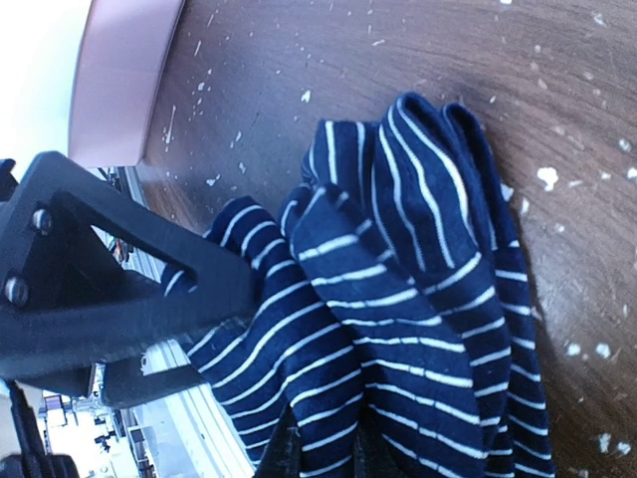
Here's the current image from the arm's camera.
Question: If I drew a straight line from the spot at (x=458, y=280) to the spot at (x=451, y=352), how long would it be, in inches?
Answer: roughly 0.6 in

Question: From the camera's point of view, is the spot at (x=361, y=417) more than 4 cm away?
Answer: yep

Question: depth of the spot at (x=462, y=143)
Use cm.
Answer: roughly 6.6 cm

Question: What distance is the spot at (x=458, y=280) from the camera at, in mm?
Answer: roughly 64 mm

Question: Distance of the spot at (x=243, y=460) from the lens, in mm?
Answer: roughly 169 mm

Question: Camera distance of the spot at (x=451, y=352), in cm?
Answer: roughly 6.2 cm

